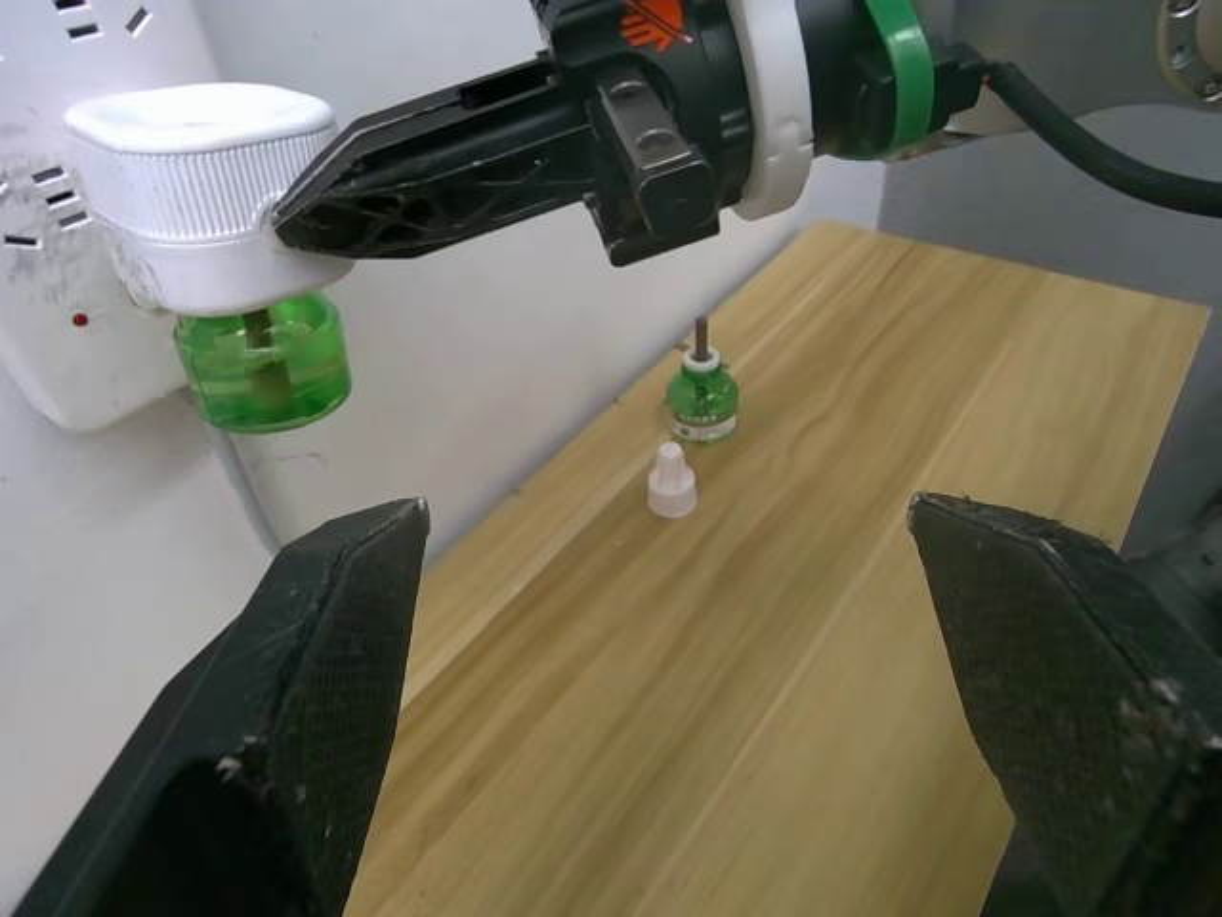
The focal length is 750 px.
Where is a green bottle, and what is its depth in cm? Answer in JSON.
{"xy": [701, 392], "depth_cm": 47.2}
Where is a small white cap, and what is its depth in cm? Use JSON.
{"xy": [673, 482], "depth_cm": 43.7}
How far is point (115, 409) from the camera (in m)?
0.227
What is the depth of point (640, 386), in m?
0.536
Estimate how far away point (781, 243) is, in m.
0.654
